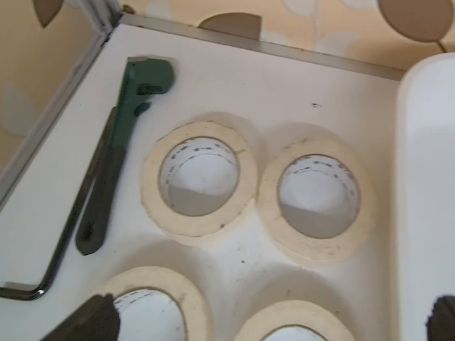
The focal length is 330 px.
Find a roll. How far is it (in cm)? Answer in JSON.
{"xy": [196, 140], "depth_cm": 34.6}
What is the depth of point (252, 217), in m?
0.338
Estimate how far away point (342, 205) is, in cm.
34.4
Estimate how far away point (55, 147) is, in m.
0.374
